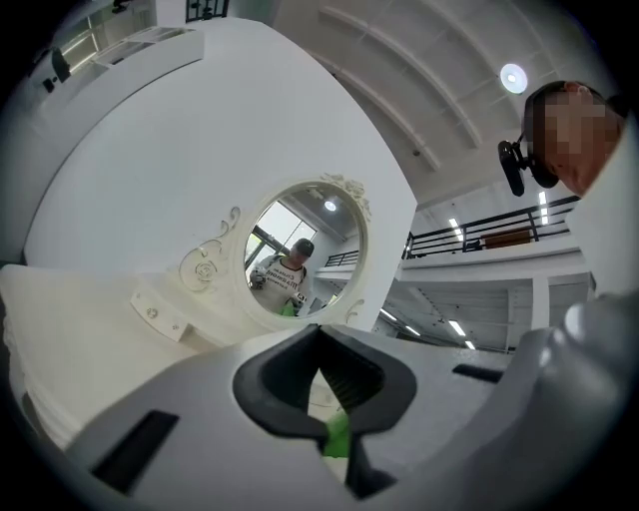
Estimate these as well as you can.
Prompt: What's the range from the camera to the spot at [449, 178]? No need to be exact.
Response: Approximately 338 cm.

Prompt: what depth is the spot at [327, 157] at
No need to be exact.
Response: It's 63 cm away.

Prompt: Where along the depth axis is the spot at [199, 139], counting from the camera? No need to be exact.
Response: Approximately 39 cm.

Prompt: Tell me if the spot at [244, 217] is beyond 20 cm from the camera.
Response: Yes.

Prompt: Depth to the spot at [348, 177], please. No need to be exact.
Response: It's about 66 cm away.

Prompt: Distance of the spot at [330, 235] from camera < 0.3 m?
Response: No.

